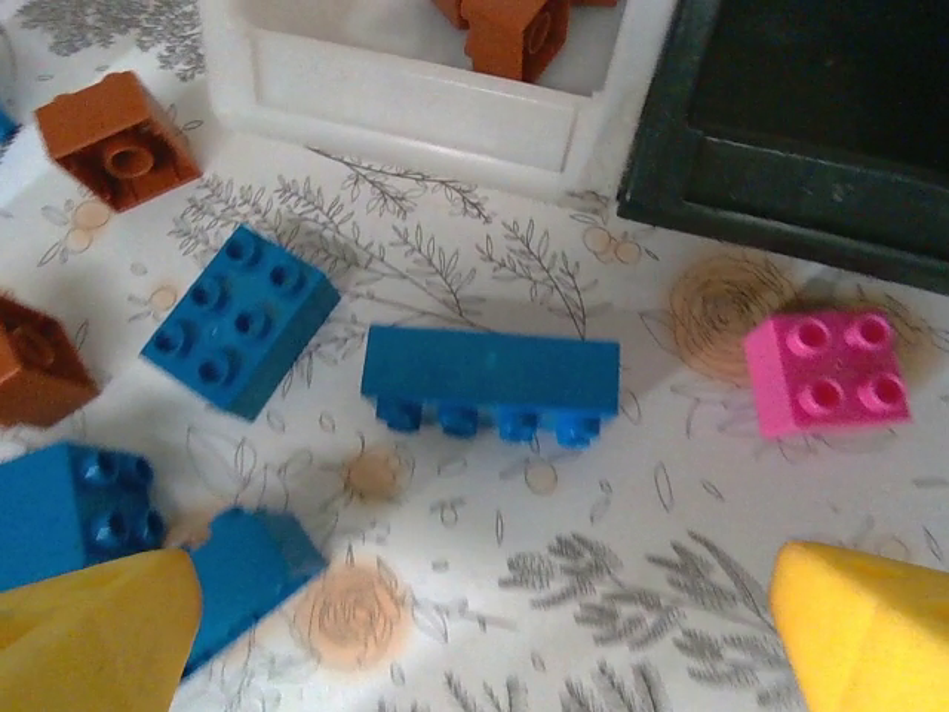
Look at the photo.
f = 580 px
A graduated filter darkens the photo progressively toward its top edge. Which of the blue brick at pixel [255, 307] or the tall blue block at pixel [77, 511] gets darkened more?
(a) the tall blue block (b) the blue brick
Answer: (b)
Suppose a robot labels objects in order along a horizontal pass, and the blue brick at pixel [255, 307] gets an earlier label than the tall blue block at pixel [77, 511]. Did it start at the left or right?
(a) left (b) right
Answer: (b)
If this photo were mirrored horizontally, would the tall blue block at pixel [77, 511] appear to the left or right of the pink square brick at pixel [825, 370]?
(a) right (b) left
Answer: (a)
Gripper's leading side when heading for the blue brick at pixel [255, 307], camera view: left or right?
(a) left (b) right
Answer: (a)
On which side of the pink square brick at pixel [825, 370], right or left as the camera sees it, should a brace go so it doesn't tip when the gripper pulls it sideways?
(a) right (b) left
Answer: (b)
